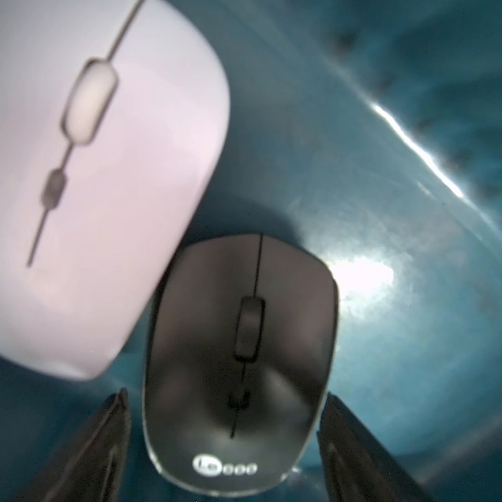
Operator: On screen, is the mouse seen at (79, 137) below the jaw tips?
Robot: No.
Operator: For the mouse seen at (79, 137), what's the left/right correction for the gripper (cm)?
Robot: 3.0 cm left.
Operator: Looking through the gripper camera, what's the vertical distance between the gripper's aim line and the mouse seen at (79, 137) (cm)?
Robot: 8.1 cm up.
